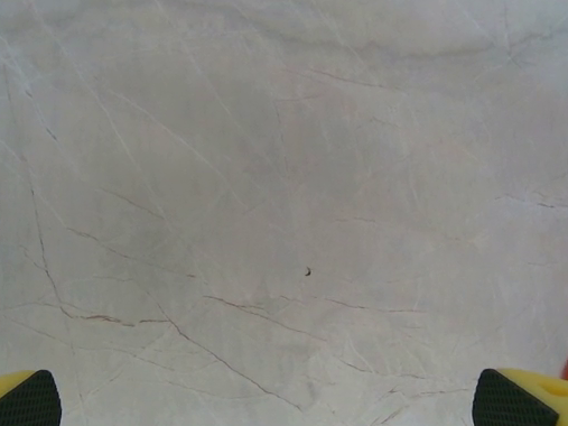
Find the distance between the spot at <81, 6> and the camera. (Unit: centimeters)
15.5

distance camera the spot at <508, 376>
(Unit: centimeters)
8.4

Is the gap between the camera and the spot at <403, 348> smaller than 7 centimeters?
no

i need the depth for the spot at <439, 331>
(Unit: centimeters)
18.3

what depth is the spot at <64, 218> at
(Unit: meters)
0.146

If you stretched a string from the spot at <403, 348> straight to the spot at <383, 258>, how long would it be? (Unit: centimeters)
3.7

